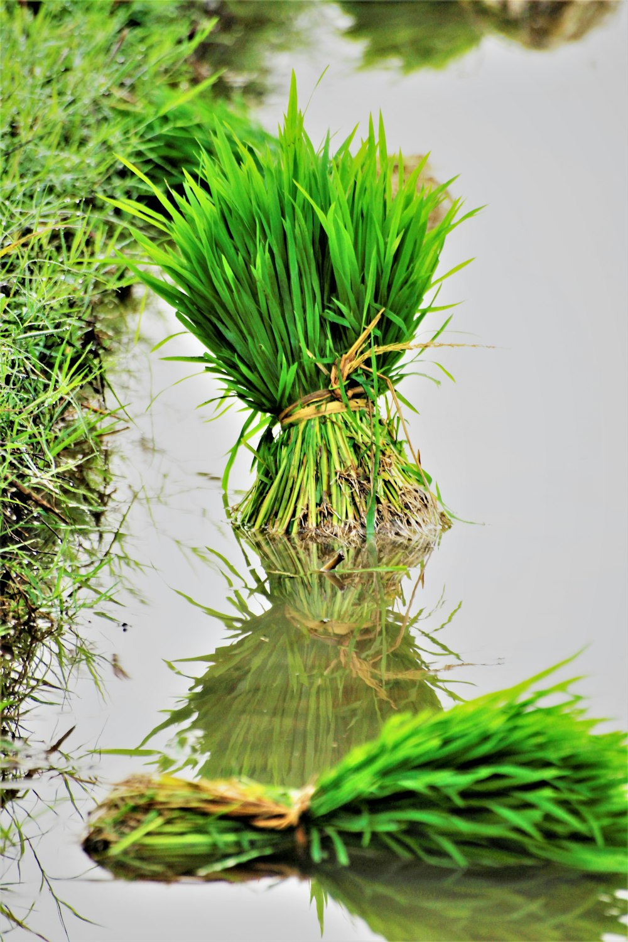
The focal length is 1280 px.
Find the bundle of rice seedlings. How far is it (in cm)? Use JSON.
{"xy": [311, 318], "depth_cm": 83.8}
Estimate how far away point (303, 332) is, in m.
0.843
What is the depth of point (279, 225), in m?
0.835
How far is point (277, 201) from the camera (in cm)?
83.5
